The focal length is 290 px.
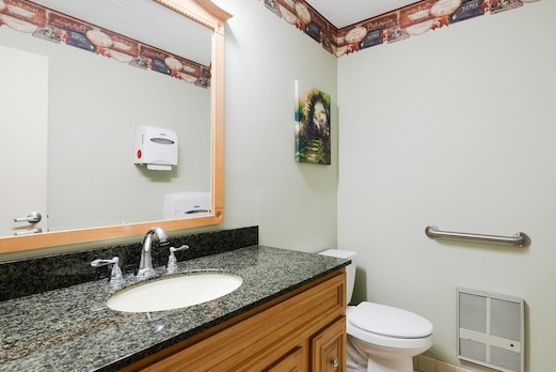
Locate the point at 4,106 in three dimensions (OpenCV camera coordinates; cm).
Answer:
(-77, -22, 89)

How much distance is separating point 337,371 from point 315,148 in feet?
4.23

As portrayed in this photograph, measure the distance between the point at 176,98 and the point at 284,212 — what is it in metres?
0.87

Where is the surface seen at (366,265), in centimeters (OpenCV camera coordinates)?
(67, 60, 213)

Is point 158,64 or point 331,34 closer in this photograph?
point 158,64

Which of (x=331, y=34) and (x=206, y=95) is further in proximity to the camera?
(x=331, y=34)

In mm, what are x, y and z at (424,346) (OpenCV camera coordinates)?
(767, 838, 1452)

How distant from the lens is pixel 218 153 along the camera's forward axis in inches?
55.6

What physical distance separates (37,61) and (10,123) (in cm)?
21

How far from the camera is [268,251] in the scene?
143 centimetres

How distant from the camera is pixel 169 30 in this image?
1.28m

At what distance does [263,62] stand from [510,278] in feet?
6.19

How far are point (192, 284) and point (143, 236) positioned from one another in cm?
27

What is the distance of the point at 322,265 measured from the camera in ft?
3.81

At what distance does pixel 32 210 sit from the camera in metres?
0.94

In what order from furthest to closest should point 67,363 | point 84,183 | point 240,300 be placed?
point 84,183
point 240,300
point 67,363

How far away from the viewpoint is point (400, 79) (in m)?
1.96

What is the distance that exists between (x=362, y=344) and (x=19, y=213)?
1.62 m

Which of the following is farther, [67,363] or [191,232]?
[191,232]

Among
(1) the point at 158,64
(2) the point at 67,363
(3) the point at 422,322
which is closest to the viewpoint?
(2) the point at 67,363

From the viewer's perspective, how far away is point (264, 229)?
5.42 ft

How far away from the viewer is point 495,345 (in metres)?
1.59

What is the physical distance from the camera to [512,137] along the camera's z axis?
1554 mm
